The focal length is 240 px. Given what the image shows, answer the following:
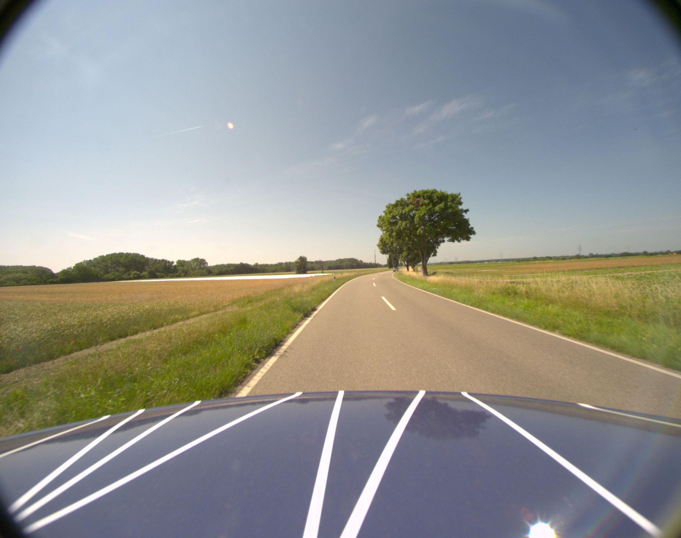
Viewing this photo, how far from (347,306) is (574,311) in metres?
7.25

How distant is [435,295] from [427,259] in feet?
52.1

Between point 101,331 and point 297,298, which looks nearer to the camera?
point 101,331

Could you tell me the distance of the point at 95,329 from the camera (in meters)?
8.76

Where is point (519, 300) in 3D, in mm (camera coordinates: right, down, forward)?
(6789, 1099, 9168)

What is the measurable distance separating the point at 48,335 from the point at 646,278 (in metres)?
44.5

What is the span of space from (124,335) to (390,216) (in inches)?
936

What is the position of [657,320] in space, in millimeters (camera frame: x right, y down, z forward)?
(6511, 1006, 4939)

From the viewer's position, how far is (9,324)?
10.6 m

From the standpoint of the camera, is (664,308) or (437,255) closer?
(664,308)

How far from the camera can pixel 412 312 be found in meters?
8.68

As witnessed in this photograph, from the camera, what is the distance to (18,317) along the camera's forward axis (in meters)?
12.7

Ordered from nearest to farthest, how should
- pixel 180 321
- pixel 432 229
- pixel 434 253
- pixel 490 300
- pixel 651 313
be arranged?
pixel 651 313 → pixel 490 300 → pixel 180 321 → pixel 432 229 → pixel 434 253

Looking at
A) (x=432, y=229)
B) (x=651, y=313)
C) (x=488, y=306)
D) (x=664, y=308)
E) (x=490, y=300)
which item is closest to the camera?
(x=651, y=313)

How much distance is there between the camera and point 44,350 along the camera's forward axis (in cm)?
684

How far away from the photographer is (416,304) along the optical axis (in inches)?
417

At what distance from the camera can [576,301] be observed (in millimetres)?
6736

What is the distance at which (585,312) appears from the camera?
254 inches

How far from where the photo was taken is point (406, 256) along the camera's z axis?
51.6 meters

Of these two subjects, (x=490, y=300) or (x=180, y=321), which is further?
(x=180, y=321)

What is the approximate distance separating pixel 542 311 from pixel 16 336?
15.7m

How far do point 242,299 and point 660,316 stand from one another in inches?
745

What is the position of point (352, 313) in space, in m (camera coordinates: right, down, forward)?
(0.40, 1.55, 8.82)
